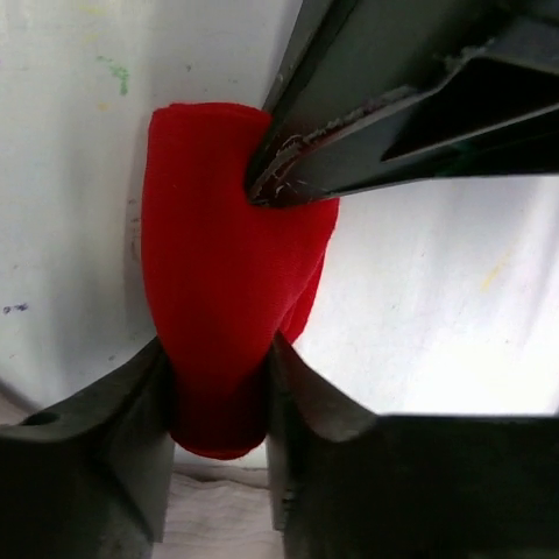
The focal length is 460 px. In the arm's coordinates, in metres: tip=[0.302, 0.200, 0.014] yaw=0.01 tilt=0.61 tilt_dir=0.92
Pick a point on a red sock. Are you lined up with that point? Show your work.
Red sock: pixel (206, 315)
Going straight down, the gripper lands at: (214, 324)
Error right in the image ~ -0.014 m
Error up in the image ~ 0.024 m
Image right, in the arm's axes = (cos(yaw), sin(yaw)) = (cos(0.01), sin(0.01)) = (1.000, 0.010)
Image up, in the arm's axes = (-sin(yaw), cos(yaw)) = (-0.010, 1.000)
Move = error right * image right + error up * image up = -0.014 * (1.000, 0.010) + 0.024 * (-0.010, 1.000) = (-0.014, 0.024) m
Target = tip + move = (0.302, 0.200) + (-0.014, 0.024) = (0.288, 0.224) m
Length of the move = sqrt((-0.014)**2 + 0.024**2) = 0.028 m
Lined up (within 0.02 m)? 0.028 >= 0.02, so no
